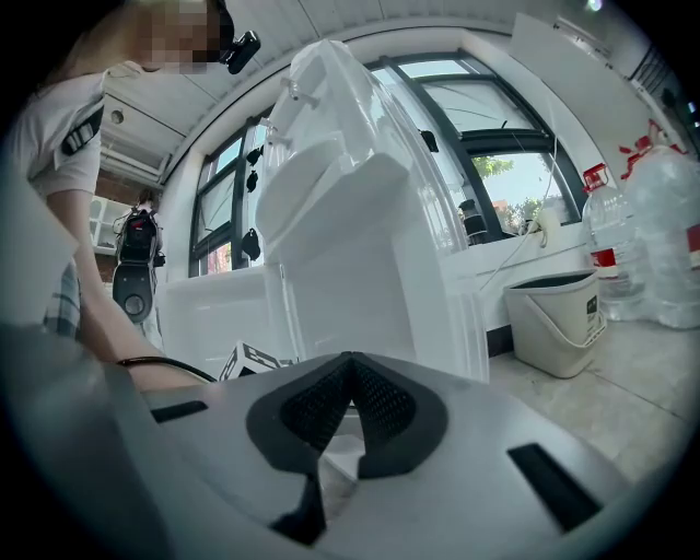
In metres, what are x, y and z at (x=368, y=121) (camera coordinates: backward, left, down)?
(-0.112, -0.013, -0.132)

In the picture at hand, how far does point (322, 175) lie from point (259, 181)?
159.3 cm

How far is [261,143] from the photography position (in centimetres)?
135.7

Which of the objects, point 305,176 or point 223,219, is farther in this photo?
point 223,219

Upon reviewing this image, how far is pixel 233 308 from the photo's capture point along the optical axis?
31.5 cm

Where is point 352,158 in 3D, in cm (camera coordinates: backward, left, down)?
(-12.0, 0.0, -9.7)

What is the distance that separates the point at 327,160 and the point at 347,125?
1.58 inches

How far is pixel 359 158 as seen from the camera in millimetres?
116

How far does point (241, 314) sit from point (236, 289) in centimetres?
5.8

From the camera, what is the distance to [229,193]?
4.368 ft

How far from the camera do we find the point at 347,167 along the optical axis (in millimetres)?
122

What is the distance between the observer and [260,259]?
1.203 metres

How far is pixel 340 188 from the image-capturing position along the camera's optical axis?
13.8cm

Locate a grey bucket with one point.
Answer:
(558, 318)

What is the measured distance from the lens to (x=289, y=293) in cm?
30.8

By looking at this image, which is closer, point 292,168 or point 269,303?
point 292,168

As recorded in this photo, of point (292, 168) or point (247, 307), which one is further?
point (247, 307)

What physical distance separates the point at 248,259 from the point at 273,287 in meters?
1.190
